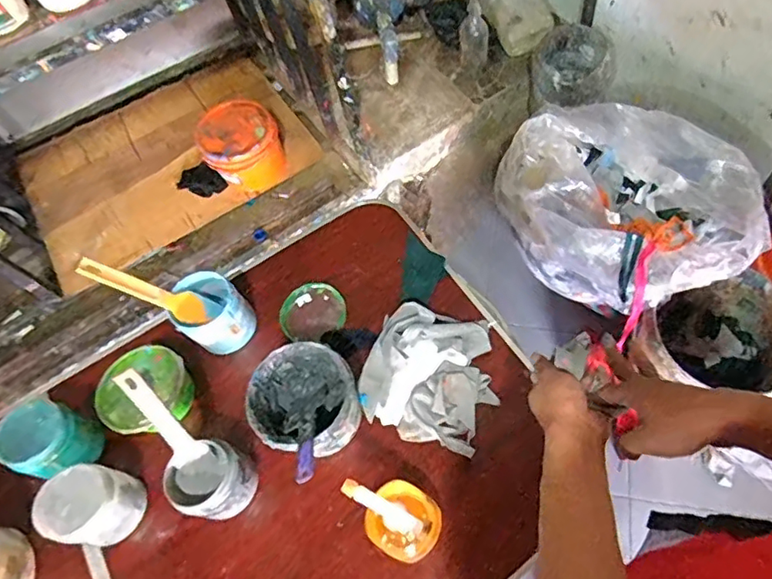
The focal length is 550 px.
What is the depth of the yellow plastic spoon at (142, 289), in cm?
74.3
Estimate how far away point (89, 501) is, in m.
0.636
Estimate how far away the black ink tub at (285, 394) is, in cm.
72.1
